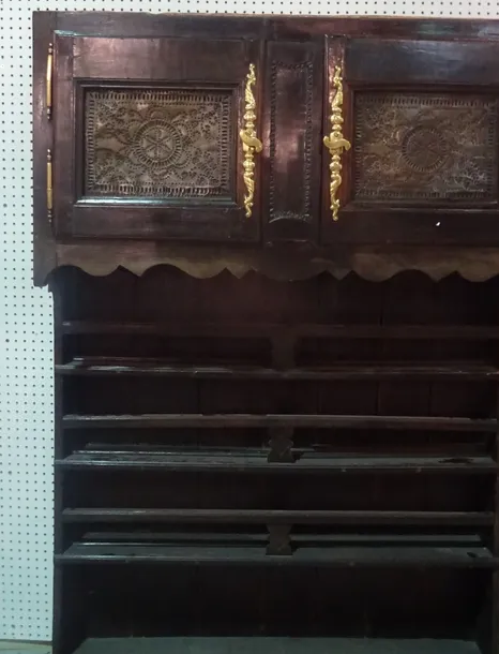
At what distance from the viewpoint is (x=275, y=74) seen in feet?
5.73

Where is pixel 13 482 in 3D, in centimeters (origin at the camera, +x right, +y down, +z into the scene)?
(-68, 45, 222)

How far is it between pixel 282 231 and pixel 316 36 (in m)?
0.44

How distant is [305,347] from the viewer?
2.09 metres

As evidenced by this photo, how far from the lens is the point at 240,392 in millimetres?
2112

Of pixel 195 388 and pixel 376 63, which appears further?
pixel 195 388

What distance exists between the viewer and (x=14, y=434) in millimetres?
2203

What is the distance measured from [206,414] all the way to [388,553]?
61cm

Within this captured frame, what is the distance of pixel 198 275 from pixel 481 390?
876 mm

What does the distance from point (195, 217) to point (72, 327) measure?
18.4 inches

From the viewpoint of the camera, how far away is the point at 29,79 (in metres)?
2.10

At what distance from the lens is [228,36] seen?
1.75 m

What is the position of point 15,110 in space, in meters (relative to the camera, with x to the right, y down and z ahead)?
(-0.63, -0.58, 2.10)

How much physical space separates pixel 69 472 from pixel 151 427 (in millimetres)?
253

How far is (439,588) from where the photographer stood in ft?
7.10

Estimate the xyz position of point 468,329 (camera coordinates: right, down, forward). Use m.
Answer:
(0.57, 0.01, 1.98)

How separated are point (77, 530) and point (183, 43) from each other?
128 cm

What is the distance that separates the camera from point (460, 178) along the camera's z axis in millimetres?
1770

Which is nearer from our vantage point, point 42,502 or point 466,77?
point 466,77

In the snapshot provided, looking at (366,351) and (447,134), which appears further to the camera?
(366,351)

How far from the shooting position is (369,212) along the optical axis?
1759 mm
